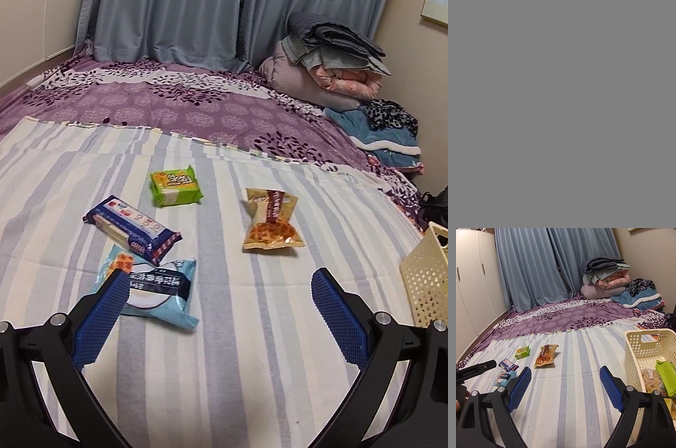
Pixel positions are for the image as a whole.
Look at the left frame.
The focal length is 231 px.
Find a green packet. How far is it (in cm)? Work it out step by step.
Position in the image: (176, 186)
Endpoints: (151, 191), (198, 183)
Size in the image = sqrt((198 - 151)^2 + (191 - 183)^2) = 48 px
Physical size ≈ 7.0 cm
Distance = focal length * physical size / size in the image = 231 * 7.0 / 48 = 33.7 cm
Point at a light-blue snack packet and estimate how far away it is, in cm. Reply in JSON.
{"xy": [162, 289], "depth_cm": 20.0}
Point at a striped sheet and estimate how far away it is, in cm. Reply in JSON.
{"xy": [251, 366], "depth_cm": 18.8}
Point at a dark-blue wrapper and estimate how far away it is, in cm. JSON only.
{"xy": [131, 229], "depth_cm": 25.4}
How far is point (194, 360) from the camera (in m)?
0.18
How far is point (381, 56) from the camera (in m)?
0.83
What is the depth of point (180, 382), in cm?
16.5
